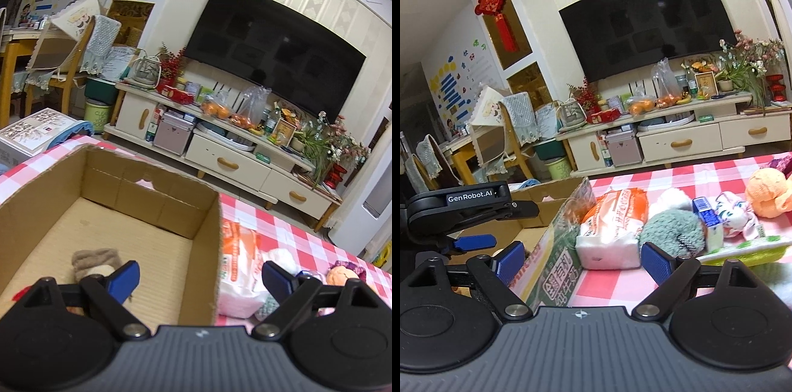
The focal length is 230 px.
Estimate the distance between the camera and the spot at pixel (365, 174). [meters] 1.253
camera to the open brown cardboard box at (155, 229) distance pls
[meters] 0.352
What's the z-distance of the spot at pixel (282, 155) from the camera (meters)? 1.353
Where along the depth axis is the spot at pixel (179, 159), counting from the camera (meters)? 1.469
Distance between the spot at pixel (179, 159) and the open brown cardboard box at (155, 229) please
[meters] 1.156
